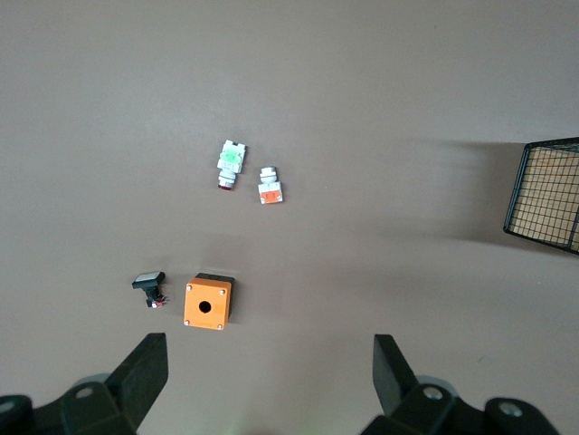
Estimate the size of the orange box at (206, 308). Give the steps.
True span: about 9.2 cm
Endpoints: (204, 327), (211, 275)
Span in pixels = sqrt((211 - 204)^2 + (327 - 275)^2) = 52 px
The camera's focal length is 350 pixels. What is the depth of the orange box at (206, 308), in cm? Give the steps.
Depth = focal length * true span / span in pixels = 350 * 9.2 / 52 = 61.9 cm
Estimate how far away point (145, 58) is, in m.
0.606
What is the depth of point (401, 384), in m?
0.115
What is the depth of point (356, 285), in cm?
64.9
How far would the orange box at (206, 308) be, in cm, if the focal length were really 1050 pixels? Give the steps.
Depth = focal length * true span / span in pixels = 1050 * 9.2 / 52 = 185.8 cm
